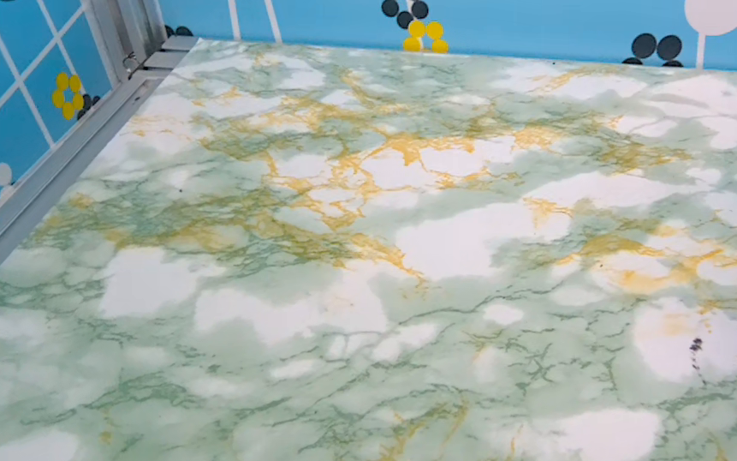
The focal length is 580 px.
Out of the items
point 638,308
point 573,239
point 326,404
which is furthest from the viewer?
point 573,239

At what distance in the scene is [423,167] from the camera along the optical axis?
343 millimetres

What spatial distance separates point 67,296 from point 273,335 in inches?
3.93

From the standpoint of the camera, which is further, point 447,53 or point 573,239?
point 447,53

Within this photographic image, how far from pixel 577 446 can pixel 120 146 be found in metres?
0.31

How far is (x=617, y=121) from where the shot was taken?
368mm

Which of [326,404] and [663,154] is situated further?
[663,154]

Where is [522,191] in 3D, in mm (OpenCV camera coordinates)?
(90, -21, 320)

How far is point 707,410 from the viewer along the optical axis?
0.22 m

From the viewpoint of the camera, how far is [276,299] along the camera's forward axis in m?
0.28

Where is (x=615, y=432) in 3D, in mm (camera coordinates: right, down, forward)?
(97, 73, 214)

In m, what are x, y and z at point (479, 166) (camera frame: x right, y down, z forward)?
(0.069, -0.036, 0.340)

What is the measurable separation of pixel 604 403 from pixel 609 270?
72 mm

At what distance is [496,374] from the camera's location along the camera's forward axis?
9.34 inches

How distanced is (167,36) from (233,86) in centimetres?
13.0

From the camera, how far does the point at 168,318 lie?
27.2 cm

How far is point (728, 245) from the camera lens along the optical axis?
279mm

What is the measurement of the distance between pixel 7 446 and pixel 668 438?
247 mm

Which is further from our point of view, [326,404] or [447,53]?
[447,53]

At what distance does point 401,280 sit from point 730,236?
17.7 centimetres

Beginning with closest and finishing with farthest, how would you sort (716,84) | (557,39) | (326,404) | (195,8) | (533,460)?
(533,460) → (326,404) → (716,84) → (557,39) → (195,8)

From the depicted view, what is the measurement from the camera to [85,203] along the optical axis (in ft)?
1.10

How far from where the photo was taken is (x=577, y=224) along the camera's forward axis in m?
0.30
